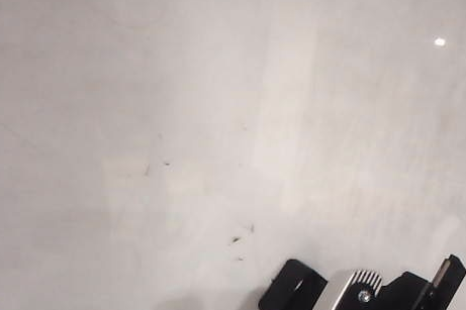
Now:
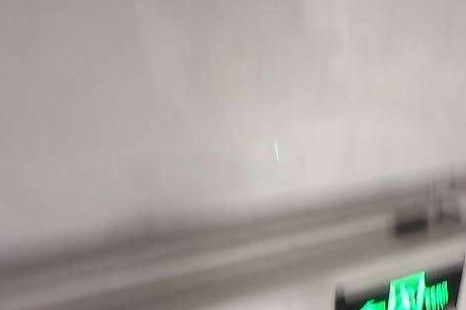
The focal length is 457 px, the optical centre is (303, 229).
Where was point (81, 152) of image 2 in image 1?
out of view
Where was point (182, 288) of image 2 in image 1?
out of view
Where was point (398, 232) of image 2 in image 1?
out of view
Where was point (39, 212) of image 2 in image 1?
out of view
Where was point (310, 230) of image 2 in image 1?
out of view
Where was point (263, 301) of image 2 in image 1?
out of view
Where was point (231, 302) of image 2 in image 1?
out of view
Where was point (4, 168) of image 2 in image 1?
out of view
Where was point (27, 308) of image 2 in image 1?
out of view
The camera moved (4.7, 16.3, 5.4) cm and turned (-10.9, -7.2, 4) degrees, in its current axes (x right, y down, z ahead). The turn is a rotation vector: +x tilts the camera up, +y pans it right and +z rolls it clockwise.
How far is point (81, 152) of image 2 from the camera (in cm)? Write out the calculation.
Same point in image 1: out of view, so can't triangulate
Estimated depth ≈ 29.9 cm
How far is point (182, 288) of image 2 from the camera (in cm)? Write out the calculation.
Same point in image 1: out of view, so can't triangulate
Estimated depth ≈ 37.4 cm
